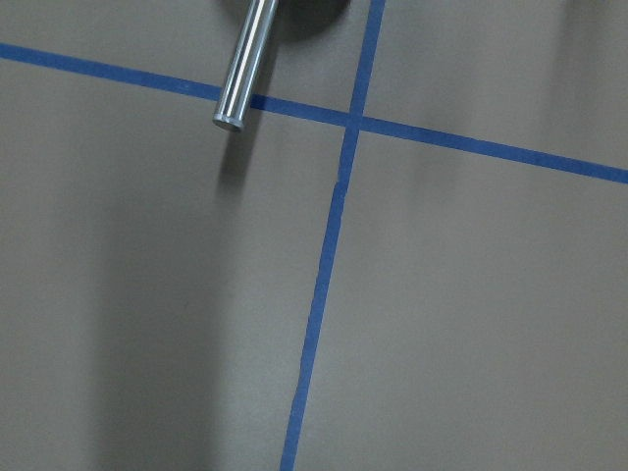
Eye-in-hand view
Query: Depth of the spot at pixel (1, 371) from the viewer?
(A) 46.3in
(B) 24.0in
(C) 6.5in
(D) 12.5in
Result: (D) 12.5in
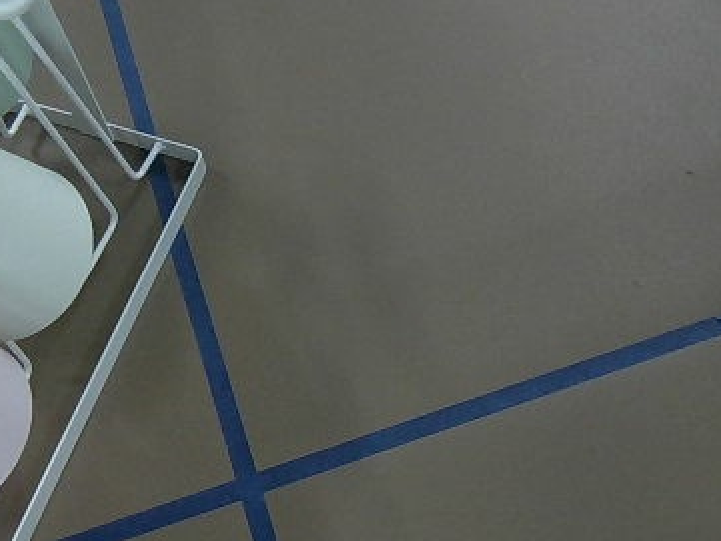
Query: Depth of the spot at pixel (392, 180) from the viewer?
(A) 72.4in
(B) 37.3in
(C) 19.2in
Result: (C) 19.2in
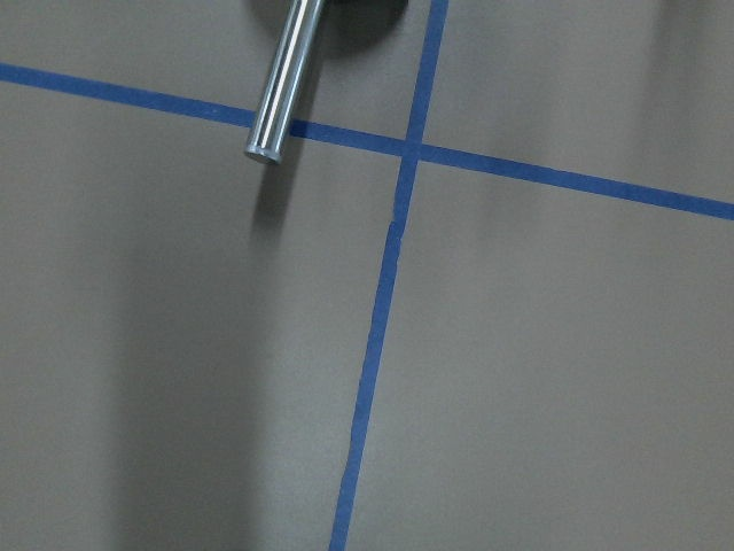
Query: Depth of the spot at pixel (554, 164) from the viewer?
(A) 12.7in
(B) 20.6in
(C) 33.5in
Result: (A) 12.7in
